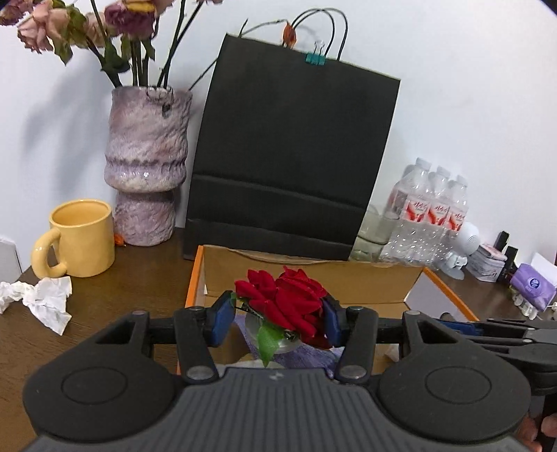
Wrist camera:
Measured from the camera, the closer of point x=300, y=327 and point x=83, y=288 is point x=300, y=327.
Seen from the camera, point x=281, y=115 lies at a depth of 0.32m.
From the lens, point x=161, y=84 is about 0.28m away.
The image puts point x=153, y=193 at a depth of 0.35m.
The actual distance between point x=210, y=300 and point x=300, y=327 is close to 0.21m.
Point x=329, y=112 sits 0.32m from the camera.
From the viewpoint of this photo, point x=210, y=300 is 0.30m away.
Between point x=281, y=115 and point x=83, y=288, the distance is 0.34m.
